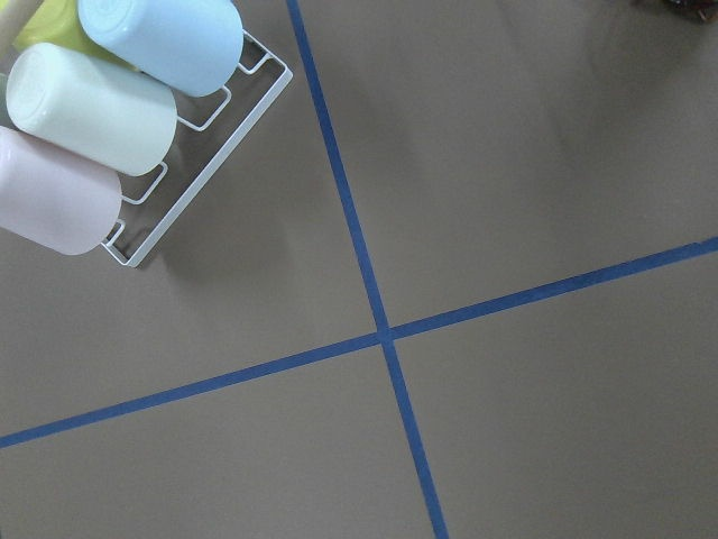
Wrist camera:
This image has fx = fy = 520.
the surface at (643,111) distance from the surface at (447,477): 30.4 centimeters
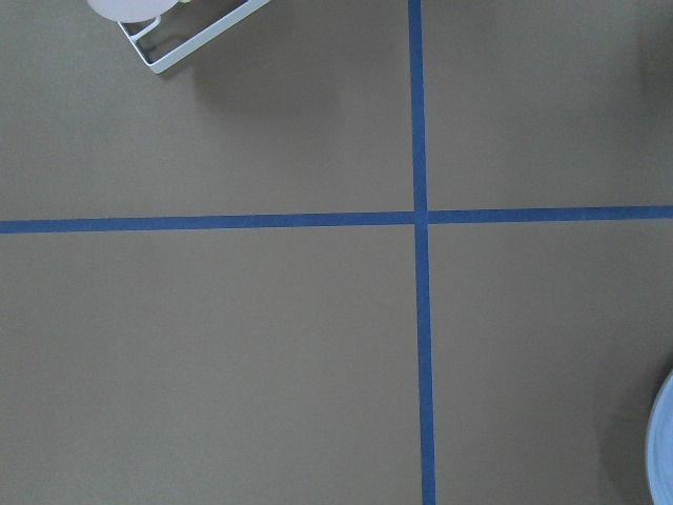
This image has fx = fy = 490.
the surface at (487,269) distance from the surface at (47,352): 34.0 centimeters
